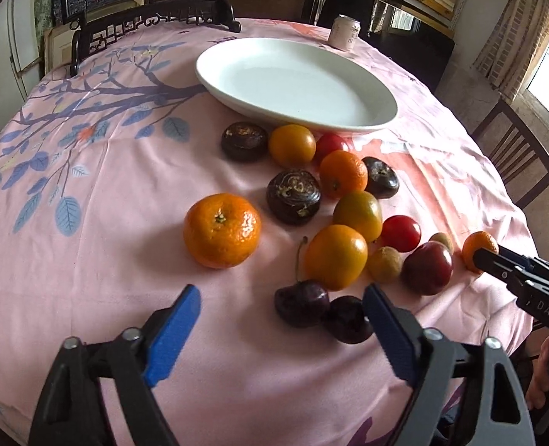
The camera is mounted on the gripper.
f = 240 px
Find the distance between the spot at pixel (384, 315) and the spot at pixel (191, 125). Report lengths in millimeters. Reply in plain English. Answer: A straight line from the spot at pixel (384, 315) to the spot at pixel (191, 125) would be 219mm long.
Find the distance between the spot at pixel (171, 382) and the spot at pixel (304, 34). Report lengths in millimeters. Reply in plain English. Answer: A straight line from the spot at pixel (171, 382) to the spot at pixel (304, 34) would be 687mm long.
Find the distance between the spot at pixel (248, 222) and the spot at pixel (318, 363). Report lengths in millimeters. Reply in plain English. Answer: A straight line from the spot at pixel (248, 222) to the spot at pixel (318, 363) would be 91mm long.
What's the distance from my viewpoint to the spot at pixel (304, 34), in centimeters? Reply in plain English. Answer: From where the picture was taken, the spot at pixel (304, 34) is about 46.3cm away.
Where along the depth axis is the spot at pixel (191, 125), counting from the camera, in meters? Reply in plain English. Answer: In this image, the depth of the spot at pixel (191, 125) is roughly 0.206m.
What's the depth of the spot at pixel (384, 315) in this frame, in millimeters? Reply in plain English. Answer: The camera sees the spot at pixel (384, 315) at a depth of 86mm.
